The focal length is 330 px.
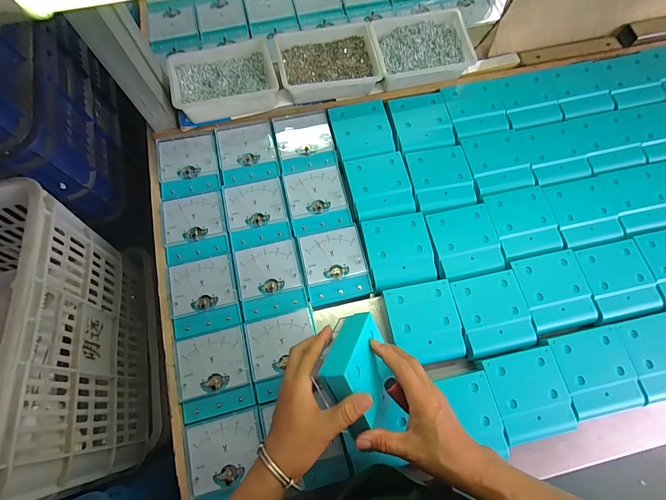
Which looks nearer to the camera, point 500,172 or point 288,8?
point 500,172

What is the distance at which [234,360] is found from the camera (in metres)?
0.461

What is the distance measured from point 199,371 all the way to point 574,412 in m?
0.518

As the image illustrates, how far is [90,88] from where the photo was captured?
61.2 centimetres

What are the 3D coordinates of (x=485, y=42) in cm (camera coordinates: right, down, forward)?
(29.1, -39.6, 62.0)

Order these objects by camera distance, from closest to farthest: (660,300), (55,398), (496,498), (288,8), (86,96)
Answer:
(496,498) < (55,398) < (660,300) < (86,96) < (288,8)

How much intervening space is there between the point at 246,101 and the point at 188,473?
22.28 inches

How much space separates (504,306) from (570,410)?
15.4 centimetres

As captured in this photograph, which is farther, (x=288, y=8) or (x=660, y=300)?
(x=288, y=8)

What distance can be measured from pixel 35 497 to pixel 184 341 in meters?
0.221

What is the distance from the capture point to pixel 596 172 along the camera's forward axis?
21.57 inches

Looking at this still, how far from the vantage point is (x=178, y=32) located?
26.09 inches

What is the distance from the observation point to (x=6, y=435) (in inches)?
13.72

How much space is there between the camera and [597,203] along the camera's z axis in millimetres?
531

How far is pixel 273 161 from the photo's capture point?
1.861ft

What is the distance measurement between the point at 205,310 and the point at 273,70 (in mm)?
411

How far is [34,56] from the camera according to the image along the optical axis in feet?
1.545

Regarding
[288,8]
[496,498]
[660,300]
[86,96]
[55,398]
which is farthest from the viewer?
[288,8]

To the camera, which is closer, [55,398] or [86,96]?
[55,398]

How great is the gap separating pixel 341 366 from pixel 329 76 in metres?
0.486

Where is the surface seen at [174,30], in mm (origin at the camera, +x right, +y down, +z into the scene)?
(-324, -447, 664)

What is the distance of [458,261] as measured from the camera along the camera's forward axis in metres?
0.504

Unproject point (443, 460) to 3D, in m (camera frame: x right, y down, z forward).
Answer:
(0.104, 0.199, 0.307)
